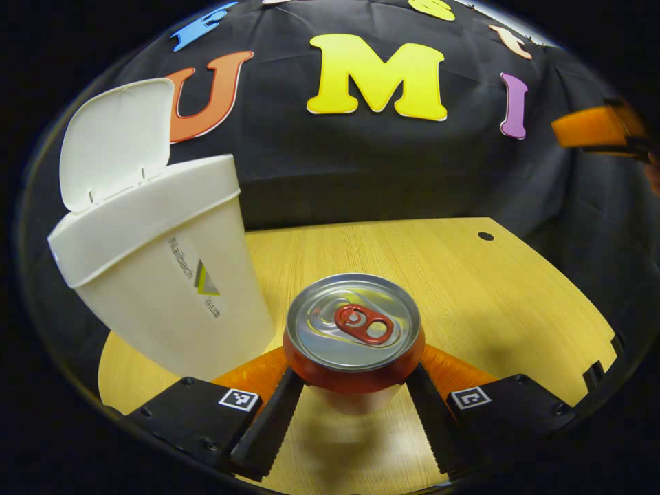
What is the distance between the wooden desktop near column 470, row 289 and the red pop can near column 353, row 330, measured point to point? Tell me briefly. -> Roughly 38.2 centimetres.
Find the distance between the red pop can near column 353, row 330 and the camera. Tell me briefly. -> About 8.3 centimetres from the camera.
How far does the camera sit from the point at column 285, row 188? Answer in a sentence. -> The camera is 51.1 centimetres from the point at column 285, row 188.
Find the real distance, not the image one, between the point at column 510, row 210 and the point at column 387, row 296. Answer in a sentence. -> That's roughly 77.1 centimetres.
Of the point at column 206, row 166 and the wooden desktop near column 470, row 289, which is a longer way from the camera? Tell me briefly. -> The wooden desktop near column 470, row 289, I'd say.
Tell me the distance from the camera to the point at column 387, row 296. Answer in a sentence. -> The depth is 9.6 centimetres.
